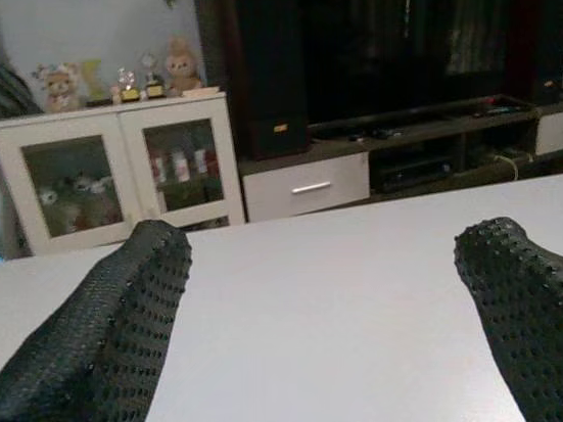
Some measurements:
(1) At what distance from the camera does point (51, 104) appear, in millimeters?
Solution: 1296
(2) What distance separates point (404, 399) from the camera, in millimeters?
Solution: 296
(3) Determine the distance from point (218, 162) to point (51, 104). I need it in millimeters.
Solution: 545
(4) I'd like the distance from the camera to point (218, 162). I need it in millimeters.
Solution: 1310
(5) Point (163, 200) or point (167, 284): which one is nearer the camera?
Solution: point (167, 284)
(6) How far away from the viewer does point (128, 242) sit, in millimeters?
Solution: 84
